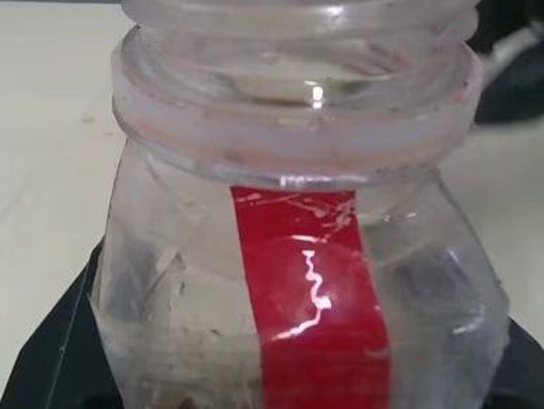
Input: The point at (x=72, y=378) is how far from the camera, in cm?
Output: 6.0 cm.
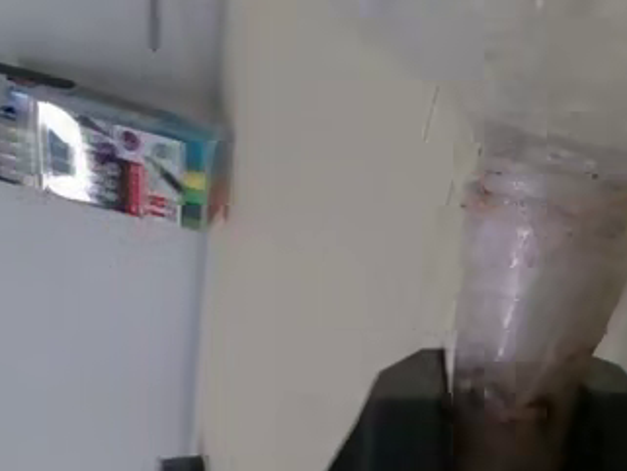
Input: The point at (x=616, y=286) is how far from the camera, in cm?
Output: 7.2 cm.
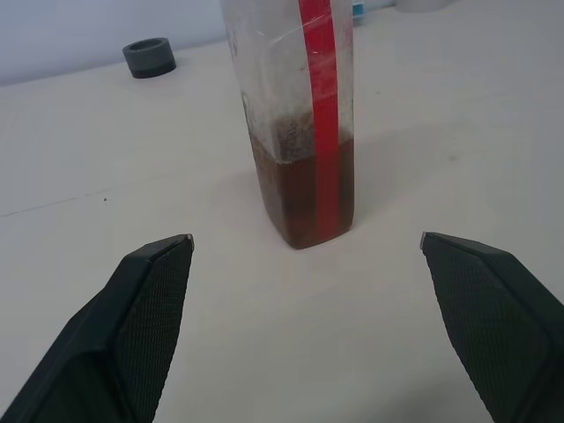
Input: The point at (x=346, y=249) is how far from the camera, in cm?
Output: 20.2 cm.
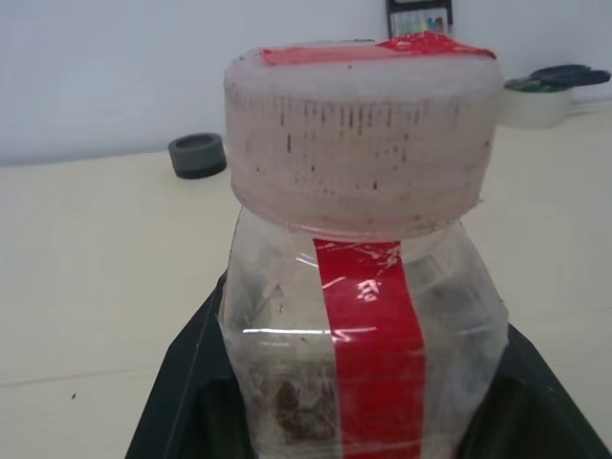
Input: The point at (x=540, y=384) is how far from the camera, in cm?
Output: 6.3 cm.
